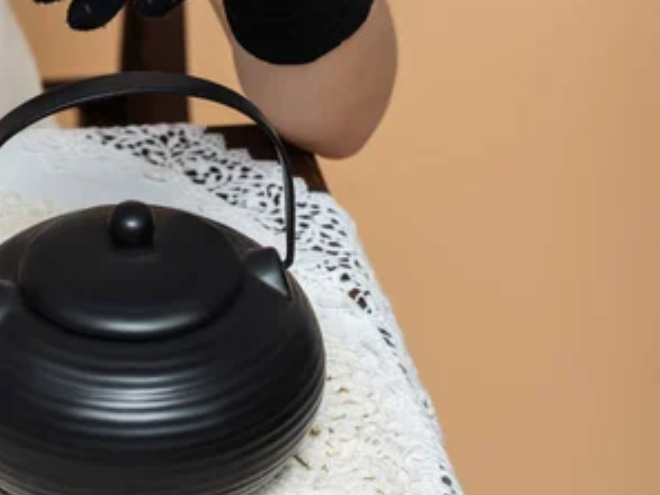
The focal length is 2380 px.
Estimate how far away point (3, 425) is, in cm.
93.8
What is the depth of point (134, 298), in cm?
93.9
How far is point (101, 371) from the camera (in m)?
0.93
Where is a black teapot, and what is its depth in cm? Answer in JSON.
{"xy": [112, 345], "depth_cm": 93.6}
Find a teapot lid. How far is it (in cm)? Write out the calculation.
Pixel: (130, 271)
Endpoints: (18, 274), (243, 269)
Apparent span = sqrt((243 - 18)^2 + (274 - 269)^2) = 225 px
True span ≈ 9.0 cm
Depth = focal length * true span / apparent span = 2380 * 9.0 / 225 = 95.2 cm
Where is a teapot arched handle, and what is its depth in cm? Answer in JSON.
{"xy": [98, 94], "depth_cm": 98.2}
